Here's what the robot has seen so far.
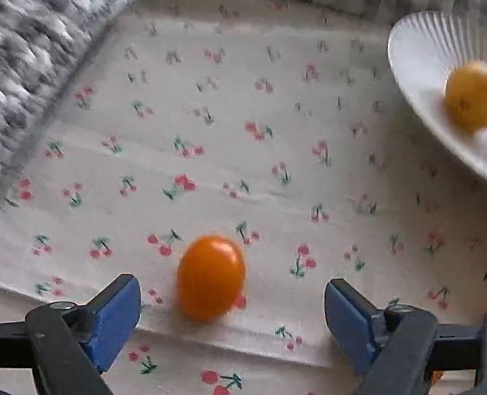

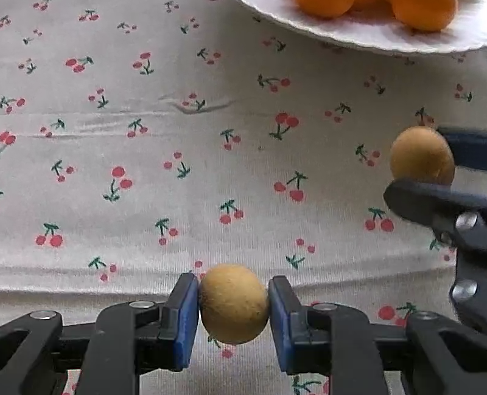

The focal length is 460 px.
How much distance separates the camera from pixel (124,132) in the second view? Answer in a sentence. It's about 22.5 cm away.
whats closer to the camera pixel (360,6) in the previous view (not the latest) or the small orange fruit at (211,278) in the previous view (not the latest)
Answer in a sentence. The small orange fruit at (211,278) in the previous view (not the latest) is closest.
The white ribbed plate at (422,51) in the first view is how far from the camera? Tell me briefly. Depth: 32.4 cm.
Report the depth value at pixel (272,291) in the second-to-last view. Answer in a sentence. Pixel (272,291) in the second-to-last view sits about 21.7 cm away.
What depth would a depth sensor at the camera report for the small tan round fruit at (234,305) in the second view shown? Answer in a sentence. That's 14.1 cm.
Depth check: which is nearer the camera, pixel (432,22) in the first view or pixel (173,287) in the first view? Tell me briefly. Closer: pixel (173,287) in the first view
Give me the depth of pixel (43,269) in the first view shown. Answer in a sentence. Pixel (43,269) in the first view shown sits about 19.9 cm away.
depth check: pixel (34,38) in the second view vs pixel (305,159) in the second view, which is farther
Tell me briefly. Pixel (34,38) in the second view, I'd say.
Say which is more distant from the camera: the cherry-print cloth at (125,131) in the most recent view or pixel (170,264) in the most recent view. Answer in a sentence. The cherry-print cloth at (125,131) in the most recent view sits farther back.
